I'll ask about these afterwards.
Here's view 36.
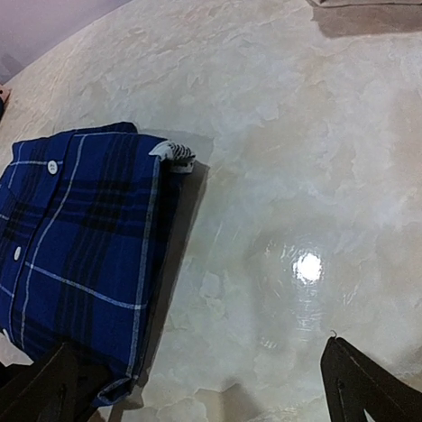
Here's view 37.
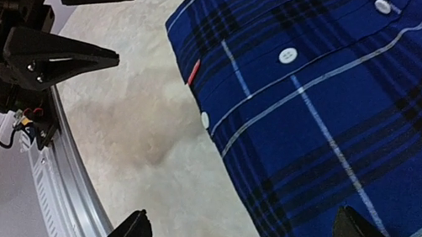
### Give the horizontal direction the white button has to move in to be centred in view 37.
left

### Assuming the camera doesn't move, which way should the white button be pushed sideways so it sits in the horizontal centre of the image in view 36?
right

